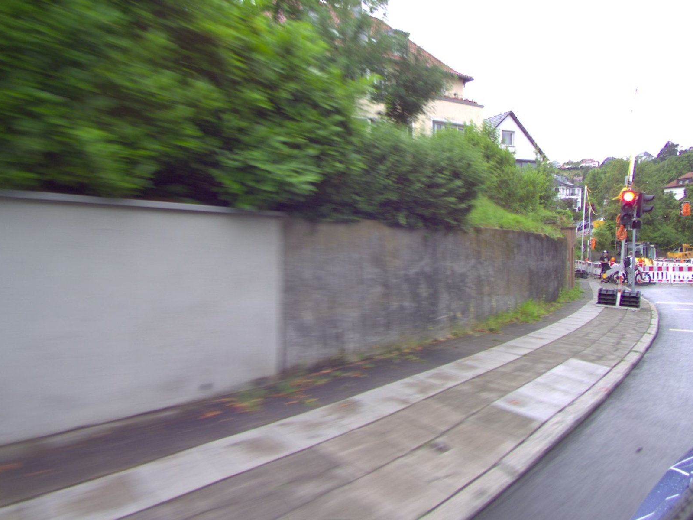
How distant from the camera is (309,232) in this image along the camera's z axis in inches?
193

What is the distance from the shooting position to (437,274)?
680cm

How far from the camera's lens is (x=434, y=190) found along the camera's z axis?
6.24m

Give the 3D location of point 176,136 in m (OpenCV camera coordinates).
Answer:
(-1.65, -1.16, 4.14)

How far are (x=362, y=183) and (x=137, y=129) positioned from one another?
2.83 meters

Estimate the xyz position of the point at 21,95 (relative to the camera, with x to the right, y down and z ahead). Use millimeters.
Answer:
(-2130, -1037, 2769)

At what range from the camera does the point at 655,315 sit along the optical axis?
10236 millimetres

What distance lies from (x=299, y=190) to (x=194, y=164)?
111 centimetres

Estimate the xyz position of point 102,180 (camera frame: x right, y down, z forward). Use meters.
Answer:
(-1.81, -0.57, 3.15)

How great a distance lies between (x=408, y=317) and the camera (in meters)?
6.17

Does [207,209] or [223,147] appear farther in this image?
[223,147]

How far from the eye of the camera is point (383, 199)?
589cm

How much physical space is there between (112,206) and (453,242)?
5349 millimetres

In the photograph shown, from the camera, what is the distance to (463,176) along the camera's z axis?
674 cm

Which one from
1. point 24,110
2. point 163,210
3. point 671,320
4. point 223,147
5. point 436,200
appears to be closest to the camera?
point 24,110

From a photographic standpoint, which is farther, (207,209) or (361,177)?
(361,177)

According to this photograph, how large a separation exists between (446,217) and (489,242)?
6.97ft

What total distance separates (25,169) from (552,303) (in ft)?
38.5

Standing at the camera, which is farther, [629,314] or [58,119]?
[629,314]

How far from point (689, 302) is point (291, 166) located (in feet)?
48.9

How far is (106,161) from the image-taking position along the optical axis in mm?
3151

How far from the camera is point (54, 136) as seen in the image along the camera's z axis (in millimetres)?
2896

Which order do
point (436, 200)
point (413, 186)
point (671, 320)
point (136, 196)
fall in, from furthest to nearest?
point (671, 320) → point (436, 200) → point (413, 186) → point (136, 196)
